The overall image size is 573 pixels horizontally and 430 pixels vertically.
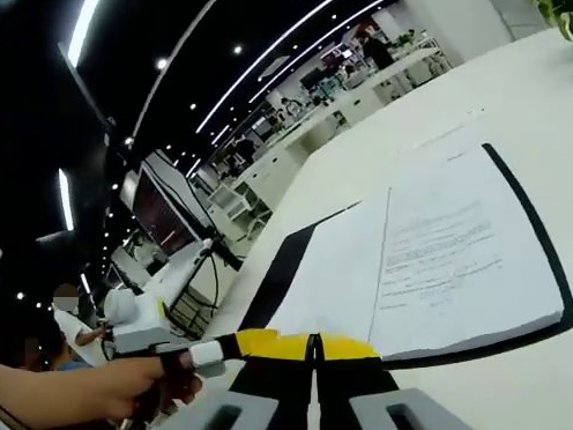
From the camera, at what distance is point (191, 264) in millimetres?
518

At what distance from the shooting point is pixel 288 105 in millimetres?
5715

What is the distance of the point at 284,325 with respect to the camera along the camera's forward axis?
334 mm

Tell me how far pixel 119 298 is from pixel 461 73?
1094 mm

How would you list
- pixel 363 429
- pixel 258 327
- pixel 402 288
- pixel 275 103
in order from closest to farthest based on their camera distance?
pixel 363 429, pixel 402 288, pixel 258 327, pixel 275 103

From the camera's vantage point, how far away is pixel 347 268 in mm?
328

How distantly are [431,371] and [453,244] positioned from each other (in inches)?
5.31

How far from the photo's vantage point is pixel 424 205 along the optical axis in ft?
0.97

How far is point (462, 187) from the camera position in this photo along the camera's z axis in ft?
0.85

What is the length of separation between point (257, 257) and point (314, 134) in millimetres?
3101

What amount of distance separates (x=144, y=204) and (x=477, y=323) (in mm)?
739

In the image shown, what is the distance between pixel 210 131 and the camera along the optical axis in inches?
226.01

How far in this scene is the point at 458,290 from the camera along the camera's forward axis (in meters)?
0.17

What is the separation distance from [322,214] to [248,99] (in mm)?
5989

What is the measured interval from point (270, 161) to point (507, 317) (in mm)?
2768

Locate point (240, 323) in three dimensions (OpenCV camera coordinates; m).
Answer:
(-0.092, 0.207, 0.436)

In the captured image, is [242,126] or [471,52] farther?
[242,126]

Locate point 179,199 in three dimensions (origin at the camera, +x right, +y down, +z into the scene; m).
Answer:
(-0.264, -0.041, 0.562)

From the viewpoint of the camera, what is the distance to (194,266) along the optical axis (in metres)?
0.52

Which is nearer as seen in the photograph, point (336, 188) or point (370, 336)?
point (370, 336)

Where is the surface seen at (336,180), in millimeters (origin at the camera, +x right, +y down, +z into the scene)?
(136, -94, 650)

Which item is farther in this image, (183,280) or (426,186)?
(183,280)

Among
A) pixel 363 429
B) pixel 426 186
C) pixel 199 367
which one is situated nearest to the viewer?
pixel 363 429
